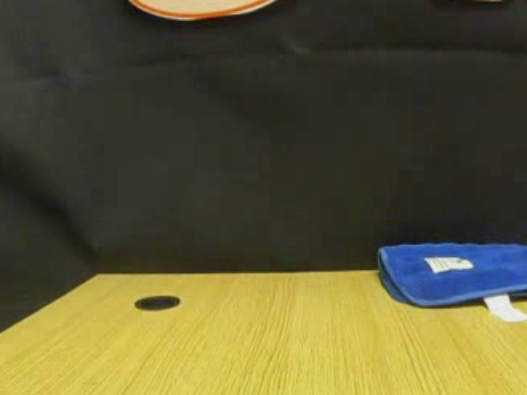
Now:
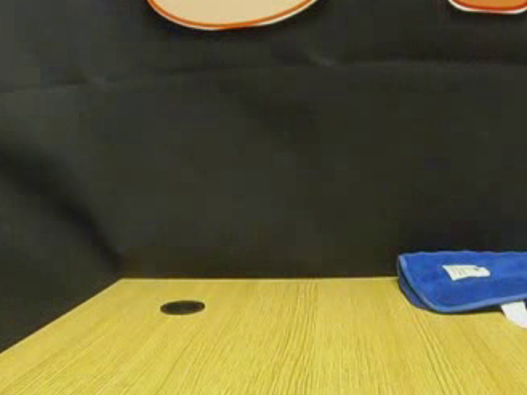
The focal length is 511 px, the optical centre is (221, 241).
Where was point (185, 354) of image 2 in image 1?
[157, 350]
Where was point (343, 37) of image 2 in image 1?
[321, 25]
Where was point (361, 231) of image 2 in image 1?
[341, 222]
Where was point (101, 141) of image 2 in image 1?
[75, 134]
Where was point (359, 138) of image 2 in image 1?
[337, 128]
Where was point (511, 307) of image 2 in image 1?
[495, 301]
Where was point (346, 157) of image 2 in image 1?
[324, 148]
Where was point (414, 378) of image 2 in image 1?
[392, 374]
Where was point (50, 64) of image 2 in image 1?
[23, 57]
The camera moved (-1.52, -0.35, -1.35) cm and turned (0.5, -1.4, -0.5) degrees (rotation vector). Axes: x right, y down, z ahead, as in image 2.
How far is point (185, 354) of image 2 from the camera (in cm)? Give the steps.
In image 1: (157, 350)
Lens distortion: too large to triangulate
Estimated depth ≈ 47.0 cm
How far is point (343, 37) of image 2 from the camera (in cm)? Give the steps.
In image 1: (321, 25)
Lens distortion: too large to triangulate
Estimated depth ≈ 59.6 cm
